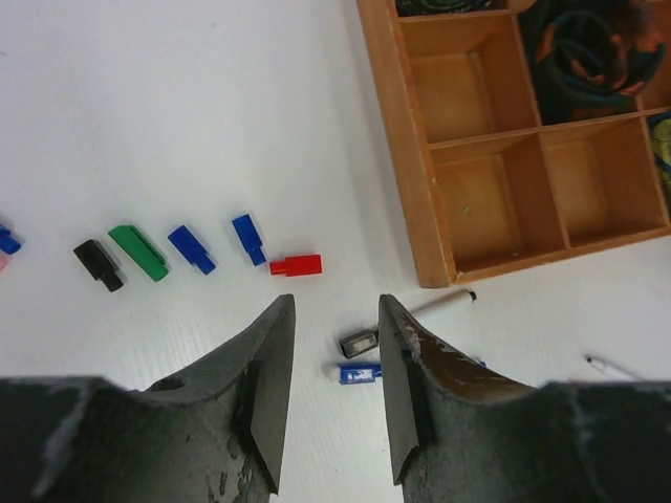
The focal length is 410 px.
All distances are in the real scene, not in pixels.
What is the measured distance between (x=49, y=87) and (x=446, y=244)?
0.270 m

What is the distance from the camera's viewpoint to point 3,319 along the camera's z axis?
242 mm

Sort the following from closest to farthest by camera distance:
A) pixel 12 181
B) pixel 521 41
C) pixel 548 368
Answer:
pixel 12 181
pixel 521 41
pixel 548 368

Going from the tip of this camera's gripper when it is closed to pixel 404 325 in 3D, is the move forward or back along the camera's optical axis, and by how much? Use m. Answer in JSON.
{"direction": "back", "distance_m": 0.040}

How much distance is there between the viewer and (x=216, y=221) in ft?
0.889

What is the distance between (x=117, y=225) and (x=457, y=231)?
23.0 centimetres

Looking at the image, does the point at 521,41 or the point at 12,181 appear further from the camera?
the point at 521,41

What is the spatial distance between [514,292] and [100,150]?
0.999 ft

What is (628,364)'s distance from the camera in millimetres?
318

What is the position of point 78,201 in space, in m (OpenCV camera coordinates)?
(-0.167, -0.031, 0.256)

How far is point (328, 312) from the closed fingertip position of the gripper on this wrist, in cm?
13.2

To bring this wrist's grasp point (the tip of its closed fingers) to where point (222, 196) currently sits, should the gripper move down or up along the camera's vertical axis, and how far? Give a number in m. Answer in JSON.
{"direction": "up", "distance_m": 0.055}

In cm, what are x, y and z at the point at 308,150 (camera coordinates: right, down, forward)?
(-2.3, -7.0, 28.8)

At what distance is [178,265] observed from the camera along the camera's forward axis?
264mm

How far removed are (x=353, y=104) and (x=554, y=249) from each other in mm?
173

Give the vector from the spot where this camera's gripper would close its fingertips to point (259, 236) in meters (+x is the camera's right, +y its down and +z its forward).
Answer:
(-0.053, -0.029, 0.126)

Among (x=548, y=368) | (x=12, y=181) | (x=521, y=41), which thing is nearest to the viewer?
(x=12, y=181)

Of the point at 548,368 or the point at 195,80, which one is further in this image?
the point at 548,368

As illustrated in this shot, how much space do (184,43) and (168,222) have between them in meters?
0.125

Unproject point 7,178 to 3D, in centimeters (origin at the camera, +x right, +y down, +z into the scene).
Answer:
(-20.6, -4.5, 25.0)

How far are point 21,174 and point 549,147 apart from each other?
37.1 centimetres

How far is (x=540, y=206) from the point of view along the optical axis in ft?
0.928

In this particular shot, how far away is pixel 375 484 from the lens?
0.896 ft

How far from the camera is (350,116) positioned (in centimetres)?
29.6

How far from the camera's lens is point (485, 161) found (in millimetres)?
308

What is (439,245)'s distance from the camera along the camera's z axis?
9.80 inches
